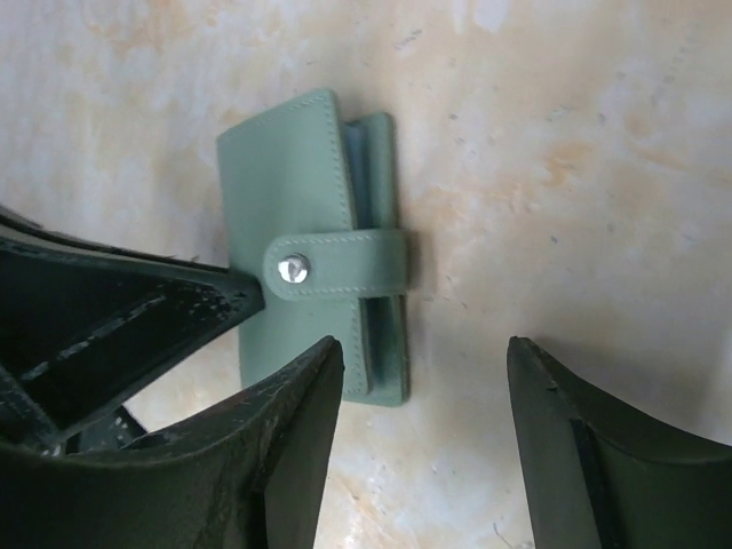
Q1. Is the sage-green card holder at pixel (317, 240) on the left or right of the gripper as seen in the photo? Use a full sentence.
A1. To grasp the sage-green card holder, the jaws have to slide left.

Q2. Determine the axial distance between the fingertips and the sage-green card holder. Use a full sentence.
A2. The approach depth from the fingertips to the sage-green card holder is about 3.7 cm.

